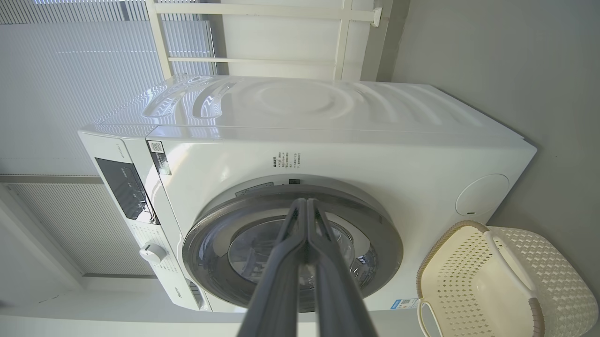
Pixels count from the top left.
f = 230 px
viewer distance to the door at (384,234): 401 millimeters.
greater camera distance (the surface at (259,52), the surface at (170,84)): The surface at (259,52).
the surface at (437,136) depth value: 382 millimeters.
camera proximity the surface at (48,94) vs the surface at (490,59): The surface at (490,59).
